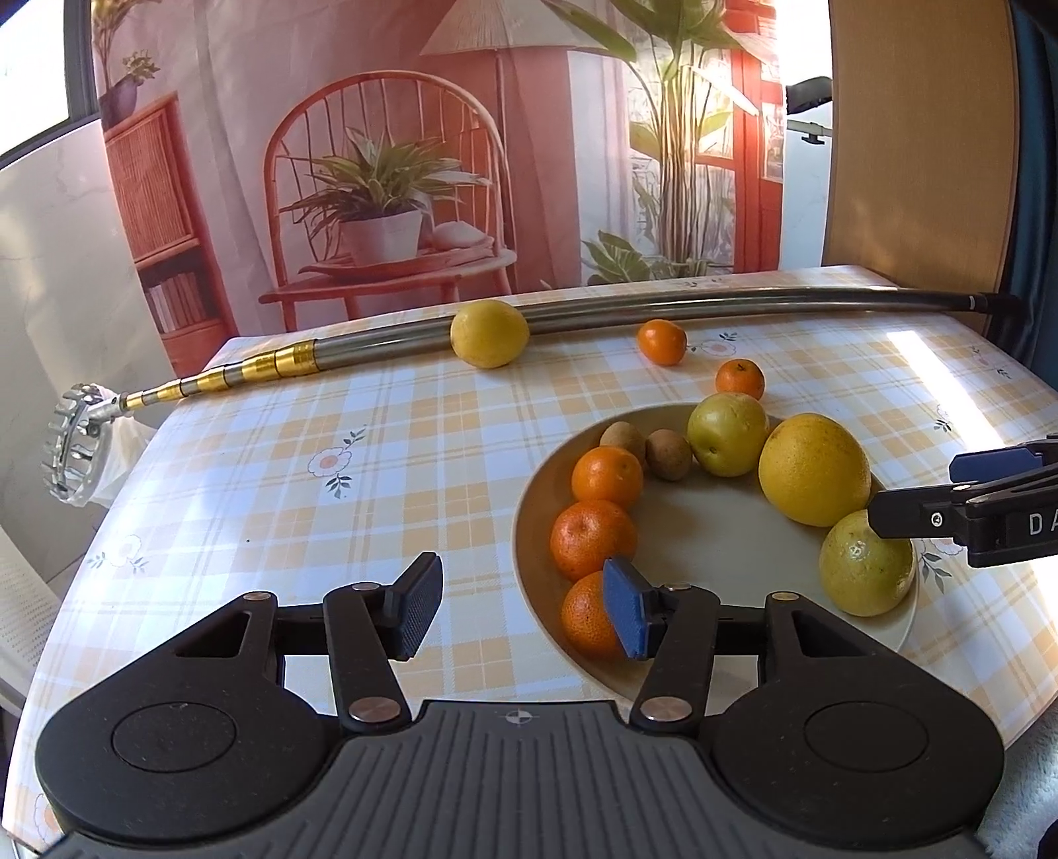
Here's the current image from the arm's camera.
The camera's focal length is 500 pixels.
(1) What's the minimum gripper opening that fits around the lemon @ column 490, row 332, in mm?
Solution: 59
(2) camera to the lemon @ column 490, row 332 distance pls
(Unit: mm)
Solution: 367
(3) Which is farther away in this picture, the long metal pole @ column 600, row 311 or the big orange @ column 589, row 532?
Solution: long metal pole
